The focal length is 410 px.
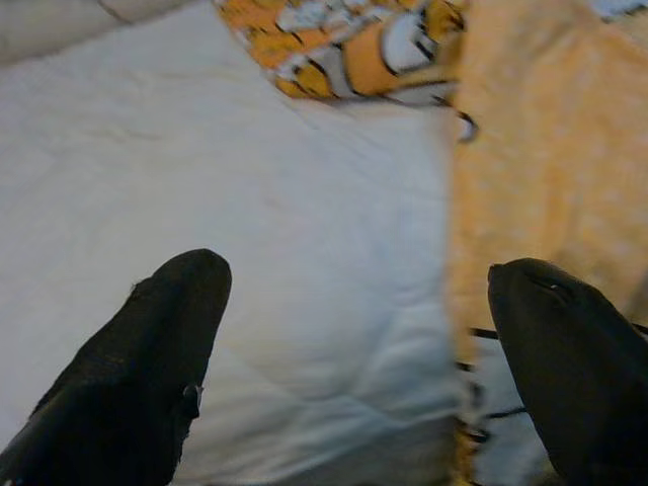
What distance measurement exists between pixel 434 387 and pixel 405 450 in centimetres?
9.3

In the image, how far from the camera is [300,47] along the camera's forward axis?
2.307 feet

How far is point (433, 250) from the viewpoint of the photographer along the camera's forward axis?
0.370 metres

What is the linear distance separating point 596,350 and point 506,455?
1.201 ft

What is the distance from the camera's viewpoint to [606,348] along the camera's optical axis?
6.5 cm

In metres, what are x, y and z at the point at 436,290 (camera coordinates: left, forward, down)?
(-0.092, 0.355, 0.038)

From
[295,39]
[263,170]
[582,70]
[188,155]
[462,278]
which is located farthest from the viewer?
[295,39]

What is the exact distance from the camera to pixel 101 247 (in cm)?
45.6

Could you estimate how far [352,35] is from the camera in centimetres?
51.9

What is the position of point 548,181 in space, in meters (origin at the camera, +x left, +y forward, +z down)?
(-0.189, 0.357, -0.055)

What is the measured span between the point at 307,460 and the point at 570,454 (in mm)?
322

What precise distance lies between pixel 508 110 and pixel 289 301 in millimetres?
278

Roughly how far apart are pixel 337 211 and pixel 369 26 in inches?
10.42

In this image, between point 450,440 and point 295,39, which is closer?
point 450,440

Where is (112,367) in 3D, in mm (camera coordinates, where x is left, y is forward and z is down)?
(31, 59, 17)

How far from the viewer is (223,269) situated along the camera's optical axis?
0.099m

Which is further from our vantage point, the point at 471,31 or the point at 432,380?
the point at 471,31

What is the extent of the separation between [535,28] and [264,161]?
319 mm

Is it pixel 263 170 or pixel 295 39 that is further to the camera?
pixel 295 39

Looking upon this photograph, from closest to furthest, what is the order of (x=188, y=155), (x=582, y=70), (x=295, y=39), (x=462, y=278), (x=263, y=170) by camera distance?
(x=462, y=278), (x=582, y=70), (x=263, y=170), (x=188, y=155), (x=295, y=39)

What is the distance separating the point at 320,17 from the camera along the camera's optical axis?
0.785m

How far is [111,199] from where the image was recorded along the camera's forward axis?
20.34 inches

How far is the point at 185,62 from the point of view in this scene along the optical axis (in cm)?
80.6
